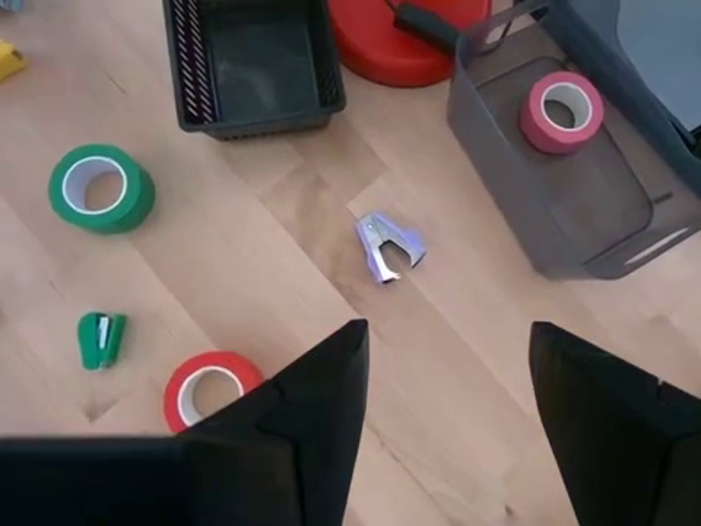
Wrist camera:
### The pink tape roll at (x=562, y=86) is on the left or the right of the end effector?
right

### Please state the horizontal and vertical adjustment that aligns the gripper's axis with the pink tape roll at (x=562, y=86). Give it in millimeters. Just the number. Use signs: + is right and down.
112, -53

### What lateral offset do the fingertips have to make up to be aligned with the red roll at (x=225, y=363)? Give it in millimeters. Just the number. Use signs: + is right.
-138

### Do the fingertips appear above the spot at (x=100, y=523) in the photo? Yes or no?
yes

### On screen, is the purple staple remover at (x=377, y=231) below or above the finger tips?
above

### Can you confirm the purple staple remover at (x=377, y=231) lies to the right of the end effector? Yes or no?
no

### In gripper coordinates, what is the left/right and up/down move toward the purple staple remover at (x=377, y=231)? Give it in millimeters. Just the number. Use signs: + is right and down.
-36, 50

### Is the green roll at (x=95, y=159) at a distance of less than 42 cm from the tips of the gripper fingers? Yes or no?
yes

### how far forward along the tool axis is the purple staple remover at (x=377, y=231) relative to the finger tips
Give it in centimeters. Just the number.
25

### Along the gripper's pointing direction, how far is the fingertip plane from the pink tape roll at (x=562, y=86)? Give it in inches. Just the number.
12

